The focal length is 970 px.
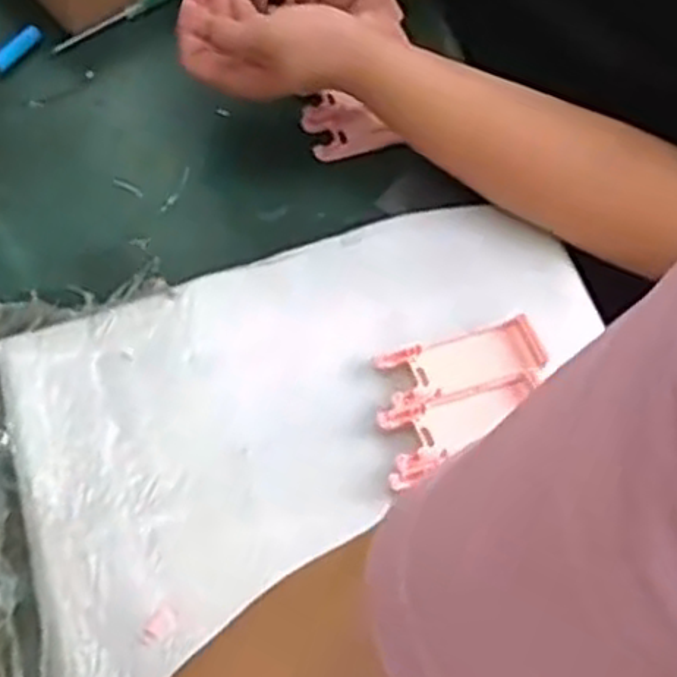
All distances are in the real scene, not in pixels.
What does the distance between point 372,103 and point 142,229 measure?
18.5 centimetres

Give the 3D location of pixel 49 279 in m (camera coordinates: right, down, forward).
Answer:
(-0.196, -0.040, 0.644)

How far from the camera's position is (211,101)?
738 mm

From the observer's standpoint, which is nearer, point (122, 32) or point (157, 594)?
point (157, 594)

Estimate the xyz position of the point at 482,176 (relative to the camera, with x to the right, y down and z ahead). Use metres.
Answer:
(0.099, -0.113, 0.673)

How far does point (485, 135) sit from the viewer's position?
25.81 inches

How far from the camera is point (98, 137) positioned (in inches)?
27.99

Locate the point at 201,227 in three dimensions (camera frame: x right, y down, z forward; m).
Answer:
(-0.099, -0.080, 0.688)

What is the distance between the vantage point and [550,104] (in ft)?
2.194

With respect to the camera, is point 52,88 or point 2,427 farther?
point 52,88

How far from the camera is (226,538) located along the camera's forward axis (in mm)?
557

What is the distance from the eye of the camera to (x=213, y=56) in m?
0.637

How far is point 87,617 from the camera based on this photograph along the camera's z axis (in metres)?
0.527

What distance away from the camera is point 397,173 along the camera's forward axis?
70.4 centimetres

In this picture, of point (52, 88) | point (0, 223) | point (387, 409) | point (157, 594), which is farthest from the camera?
point (52, 88)

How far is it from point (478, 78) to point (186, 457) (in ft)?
1.052

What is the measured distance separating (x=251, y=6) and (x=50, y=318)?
0.274m

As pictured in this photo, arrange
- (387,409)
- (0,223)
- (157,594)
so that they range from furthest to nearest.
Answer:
(0,223) > (387,409) > (157,594)

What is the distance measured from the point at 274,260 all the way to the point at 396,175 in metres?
0.126

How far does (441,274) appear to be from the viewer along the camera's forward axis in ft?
2.124

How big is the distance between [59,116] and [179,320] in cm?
22.4

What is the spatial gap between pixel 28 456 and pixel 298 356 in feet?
0.568
